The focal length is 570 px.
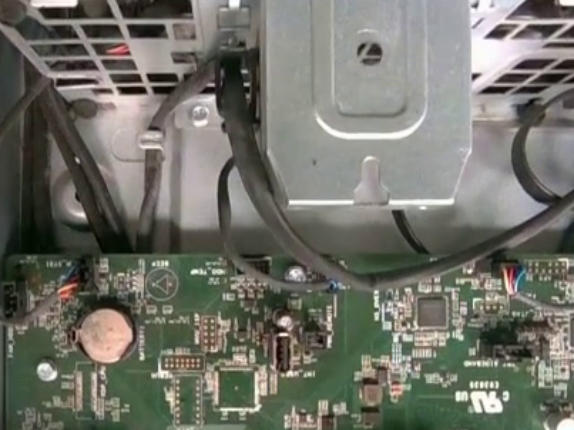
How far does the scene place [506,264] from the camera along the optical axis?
0.206m

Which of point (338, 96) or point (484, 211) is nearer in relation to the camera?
point (338, 96)

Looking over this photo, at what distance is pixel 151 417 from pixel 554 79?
0.192 m

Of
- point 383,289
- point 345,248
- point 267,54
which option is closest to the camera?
point 267,54

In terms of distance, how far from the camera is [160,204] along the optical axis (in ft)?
0.741

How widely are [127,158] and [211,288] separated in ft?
0.214

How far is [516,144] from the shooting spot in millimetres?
218

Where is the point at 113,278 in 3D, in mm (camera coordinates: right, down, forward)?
(-66, 24, 207)

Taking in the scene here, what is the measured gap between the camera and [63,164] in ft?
0.734

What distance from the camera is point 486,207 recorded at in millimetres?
238

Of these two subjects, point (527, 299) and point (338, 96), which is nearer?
point (338, 96)

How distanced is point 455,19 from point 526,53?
2.43 inches

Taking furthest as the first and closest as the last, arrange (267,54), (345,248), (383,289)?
(345,248)
(383,289)
(267,54)

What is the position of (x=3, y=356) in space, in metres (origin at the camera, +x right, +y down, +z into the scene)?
(-0.108, 0.054, 0.200)

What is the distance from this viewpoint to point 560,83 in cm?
22.2

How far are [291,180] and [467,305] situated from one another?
0.383 feet

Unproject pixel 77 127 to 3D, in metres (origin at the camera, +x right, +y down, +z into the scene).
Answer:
(-0.086, -0.036, 0.227)

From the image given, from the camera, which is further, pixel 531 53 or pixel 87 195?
pixel 87 195

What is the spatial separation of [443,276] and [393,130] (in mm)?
99

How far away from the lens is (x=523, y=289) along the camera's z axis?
0.224m

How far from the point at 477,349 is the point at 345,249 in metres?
0.062

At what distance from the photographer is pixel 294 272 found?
0.213 meters

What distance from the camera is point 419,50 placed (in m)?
0.141
